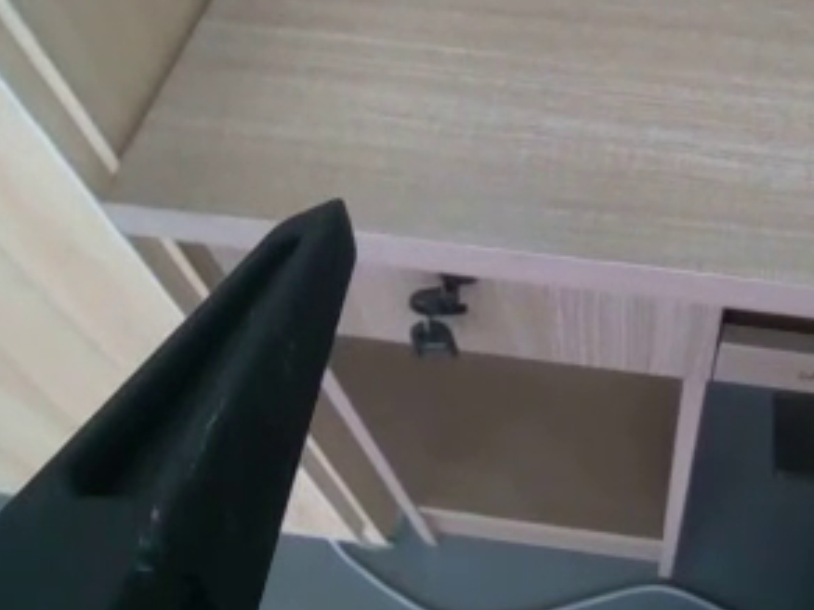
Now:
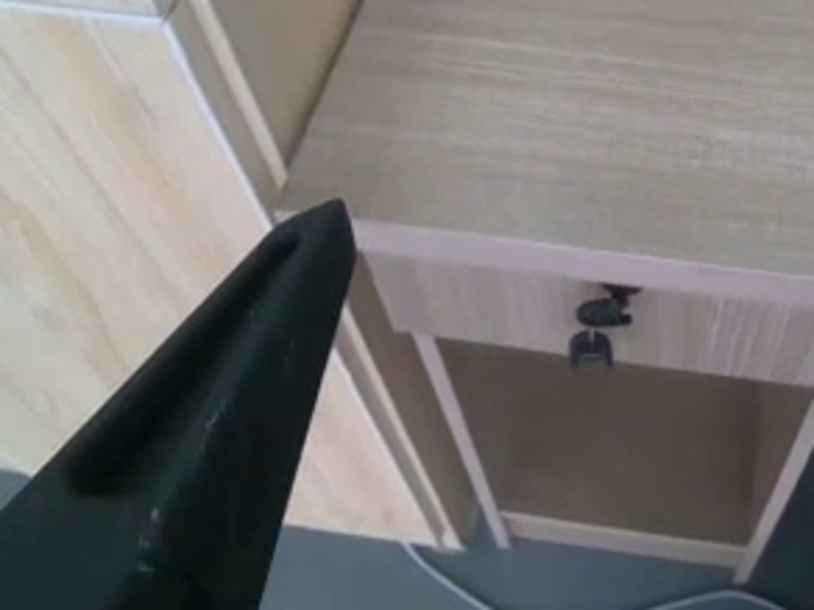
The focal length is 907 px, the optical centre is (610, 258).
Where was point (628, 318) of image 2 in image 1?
[463, 308]
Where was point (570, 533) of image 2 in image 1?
[491, 528]
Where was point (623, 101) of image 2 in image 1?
[459, 92]
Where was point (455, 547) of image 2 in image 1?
[379, 543]
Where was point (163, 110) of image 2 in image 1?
out of view
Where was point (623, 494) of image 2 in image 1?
[541, 489]
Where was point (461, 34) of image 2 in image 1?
[305, 28]
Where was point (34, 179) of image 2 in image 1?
out of view
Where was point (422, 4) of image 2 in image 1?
out of view
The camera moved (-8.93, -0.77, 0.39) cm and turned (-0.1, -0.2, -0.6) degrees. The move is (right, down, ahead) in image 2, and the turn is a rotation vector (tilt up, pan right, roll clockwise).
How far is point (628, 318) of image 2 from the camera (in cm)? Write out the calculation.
In image 1: (463, 308)
Lens distortion: small
Corrected for the turn = (463, 308) rotated by (0.1, 0.2, 0.6) degrees = (466, 305)
Disparity in x = 466 - 628 = -162 px
Pixels from centre = 466 - 610 = -144 px
Depth = (focal length * move right - pixels from centre * move ahead) / disparity = (907 * (-8.93) - (-144) * 0.39) / (-162) = (-8099.51 - (-56.16)) / (-162) = -8043.35 / (-162) = 49.7 cm
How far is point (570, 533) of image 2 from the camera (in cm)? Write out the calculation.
In image 1: (491, 528)
Lens distortion: small
Corrected for the turn = (491, 528) rotated by (0.1, 0.2, 0.6) degrees = (491, 525)
Disparity in x = 491 - 570 = -79 px
Pixels from centre = 491 - 610 = -119 px
Depth = (focal length * move right - pixels from centre * move ahead) / disparity = (907 * (-8.93) - (-119) * 0.39) / (-79) = (-8099.51 - (-46.41)) / (-79) = -8053.1 / (-79) = 101.9 cm
